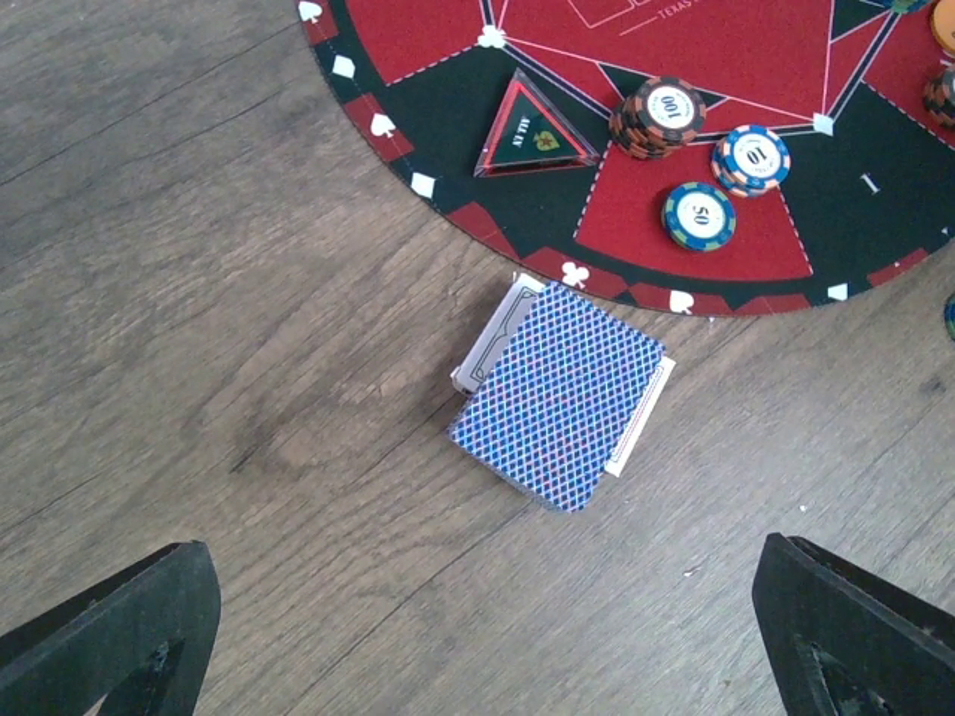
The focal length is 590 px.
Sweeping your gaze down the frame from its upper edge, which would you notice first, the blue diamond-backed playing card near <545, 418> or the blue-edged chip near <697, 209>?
the blue-edged chip
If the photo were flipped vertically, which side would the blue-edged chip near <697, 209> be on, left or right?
right
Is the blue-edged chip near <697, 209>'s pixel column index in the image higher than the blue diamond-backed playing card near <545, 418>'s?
yes
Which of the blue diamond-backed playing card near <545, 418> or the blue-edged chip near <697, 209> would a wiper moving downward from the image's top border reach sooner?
the blue-edged chip
